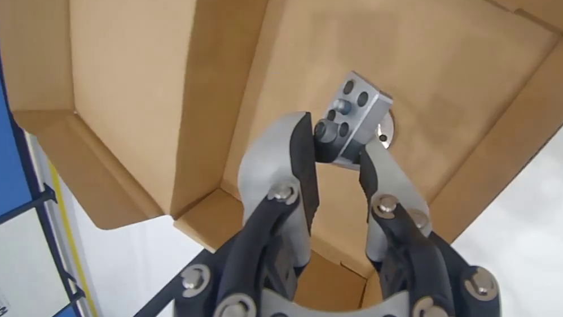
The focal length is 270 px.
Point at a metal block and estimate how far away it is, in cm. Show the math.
Position in the image: (356, 111)
Edge pixels: (327, 163), (372, 85)
Span in the image = √((372 − 327)² + (163 − 85)²) = 90 px
Physical span ≈ 4.1 cm
Depth = focal length × physical span ÷ span in the image = 270 × 4.1 ÷ 90 = 12.3 cm
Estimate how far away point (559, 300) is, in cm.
22.3
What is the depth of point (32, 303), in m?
1.969
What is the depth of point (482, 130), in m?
0.195
